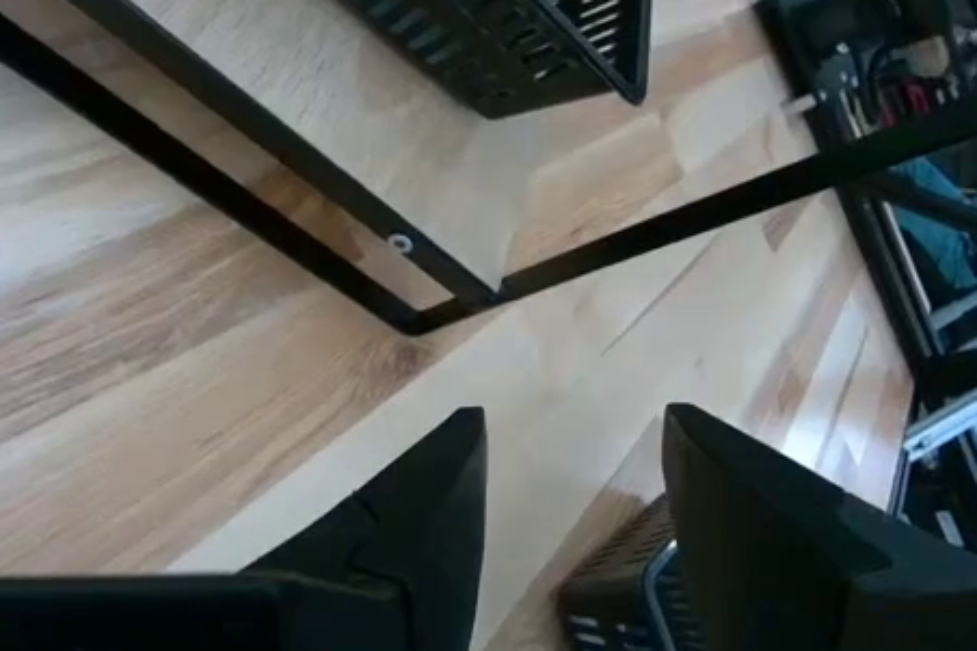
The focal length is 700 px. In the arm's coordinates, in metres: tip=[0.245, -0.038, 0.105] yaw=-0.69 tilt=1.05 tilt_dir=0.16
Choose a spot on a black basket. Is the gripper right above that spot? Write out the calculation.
Black basket: pixel (511, 7)
Spot straight below the gripper: (216, 496)
Error right in the picture ≈ 0.024 m
Error up in the picture ≈ 0.128 m
Picture right, in the arm's axes = (cos(yaw), sin(yaw)) = (cos(-0.69), sin(-0.69)) = (0.771, -0.637)
Picture up, in the arm's axes = (-sin(yaw), cos(yaw)) = (0.637, 0.771)
Move = error right * picture right + error up * picture up = 0.024 * (0.771, -0.637) + 0.128 * (0.637, 0.771) = (0.100, 0.083) m
Target = tip + move = (0.245, -0.038) + (0.100, 0.083) = (0.345, 0.045) m
Distance to move = sqrt(0.100^2 + 0.083^2) = 0.130 m
Lined up (within 0.02 m)? 0.130 >= 0.02, so no
